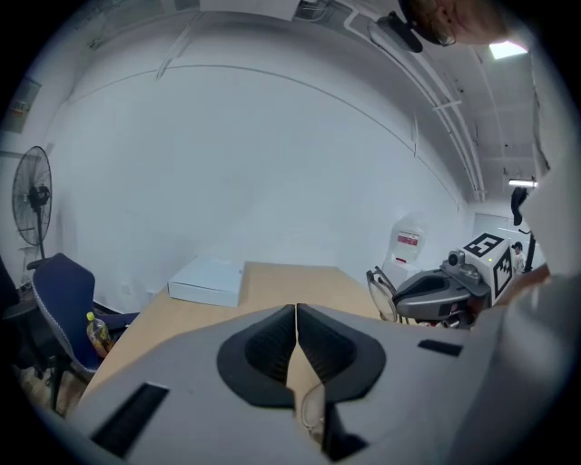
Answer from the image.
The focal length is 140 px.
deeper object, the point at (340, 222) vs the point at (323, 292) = The point at (340, 222)
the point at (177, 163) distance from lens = 63.0 cm
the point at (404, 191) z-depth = 120.3 cm
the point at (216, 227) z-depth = 76.9 cm
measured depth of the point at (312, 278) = 77.1 cm
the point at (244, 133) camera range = 71.9 cm
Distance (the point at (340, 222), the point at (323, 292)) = 58.2 cm
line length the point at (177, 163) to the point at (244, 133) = 45.6 cm
